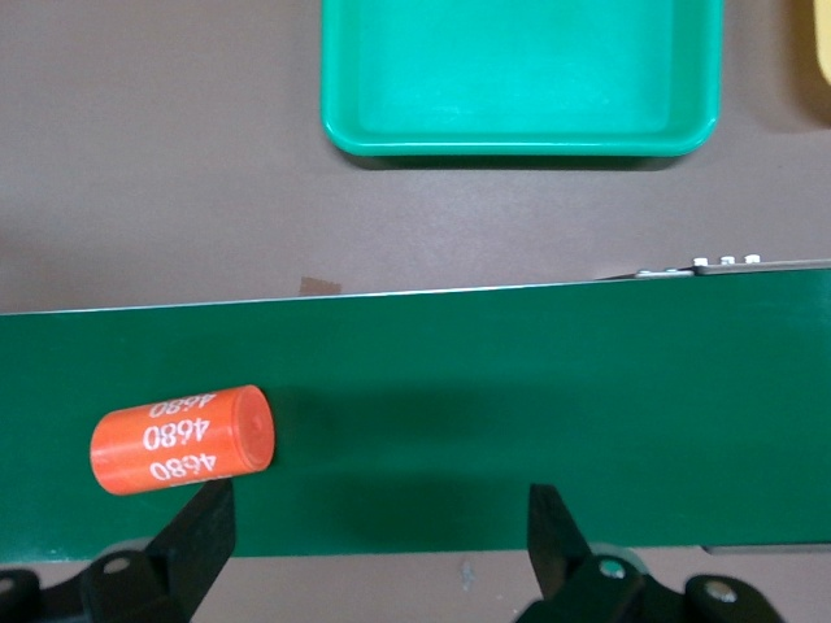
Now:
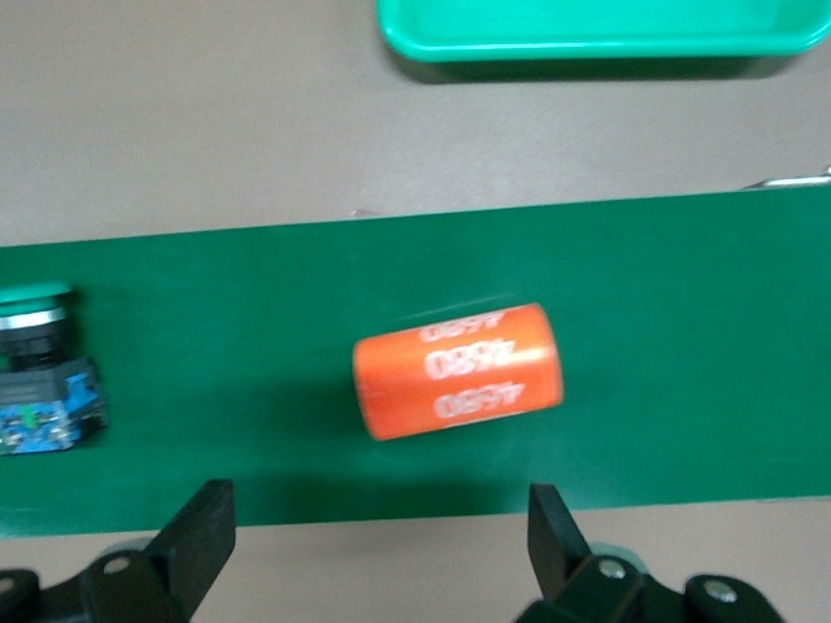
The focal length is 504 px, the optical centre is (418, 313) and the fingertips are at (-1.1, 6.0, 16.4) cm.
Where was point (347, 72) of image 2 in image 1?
[298, 158]
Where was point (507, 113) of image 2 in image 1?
[436, 196]
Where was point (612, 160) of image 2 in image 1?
[526, 237]
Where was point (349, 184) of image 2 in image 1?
[298, 255]
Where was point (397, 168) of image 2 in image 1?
[340, 241]
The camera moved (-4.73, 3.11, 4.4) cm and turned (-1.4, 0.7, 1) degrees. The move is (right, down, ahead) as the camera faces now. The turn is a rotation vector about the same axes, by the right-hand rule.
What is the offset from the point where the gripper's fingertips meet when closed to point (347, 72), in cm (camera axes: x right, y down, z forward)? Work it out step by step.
Match in image 1: (298, 158)
Lens distortion: small
Corrected for the turn = (298, 158) rotated by (1.4, -0.7, -1) degrees = (288, 146)
Disparity in y = 146 - 72 = 74 px
Pixels from centre = 146 - 313 = -167 px
Depth = (focal length * move down - pixels from centre * move ahead) / disparity = (504 * 3.11 - (-167) * 4.4) / 74 = (1567.44 - (-734.8)) / 74 = 2302.24 / 74 = 31.1 cm
Right of the camera ~ -4.5 cm
Down from the camera ~ -15.0 cm
Offset = (right, down, depth) - fingertips = (-4.5, -15.0, 31.1) - (-1.1, 6.0, 16.4) = (-3.4, -21.0, 14.7) cm
Would the fingertips close on that exact spot? no
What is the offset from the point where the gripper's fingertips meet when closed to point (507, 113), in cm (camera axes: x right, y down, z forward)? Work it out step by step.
Match in image 1: (436, 196)
Lens distortion: small
Corrected for the turn = (436, 196) rotated by (1.4, -0.7, -1) degrees = (428, 183)
Disparity in x = 428 - 507 = -79 px
Pixels from centre = 428 - 418 = 10 px
Depth = (focal length * move right - pixels from centre * move ahead) / disparity = (504 * (-4.73) - 10 * 4.4) / (-79) = (-2383.92 - 44) / (-79) = -2427.92 / (-79) = 30.7 cm
Right of the camera = (x - centre x) * depth / focal length = (507 - 418) * 30.7 / 504 = 5.4 cm
Down from the camera = (y - centre y) * depth / focal length = (113 - 313) * 30.7 / 504 = -12.2 cm
Offset = (right, down, depth) - fingertips = (5.4, -12.2, 30.7) - (-1.1, 6.0, 16.4) = (6.5, -18.2, 14.3) cm
Would the fingertips close on that exact spot? no
